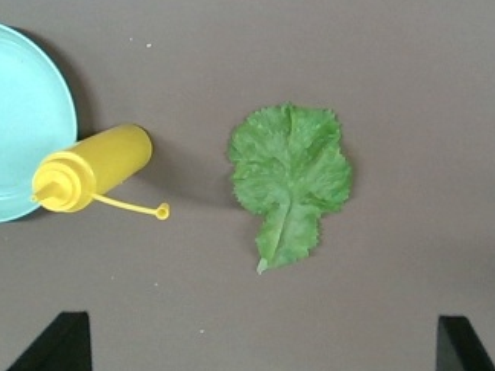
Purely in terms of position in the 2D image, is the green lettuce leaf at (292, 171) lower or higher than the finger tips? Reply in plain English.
The green lettuce leaf at (292, 171) is higher in the 2D image.

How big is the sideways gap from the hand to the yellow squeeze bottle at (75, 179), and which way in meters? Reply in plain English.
0.157 meters to the left to line up with the yellow squeeze bottle at (75, 179).

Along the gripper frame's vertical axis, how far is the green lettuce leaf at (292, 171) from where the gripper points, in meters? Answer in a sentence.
The gripper's vertical error to the green lettuce leaf at (292, 171), expressed in its own frame, is 0.041 meters down.

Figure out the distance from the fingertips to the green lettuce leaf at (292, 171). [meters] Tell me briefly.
Looks like 0.399 meters.

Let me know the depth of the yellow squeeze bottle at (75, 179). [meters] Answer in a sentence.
The depth is 0.433 meters.

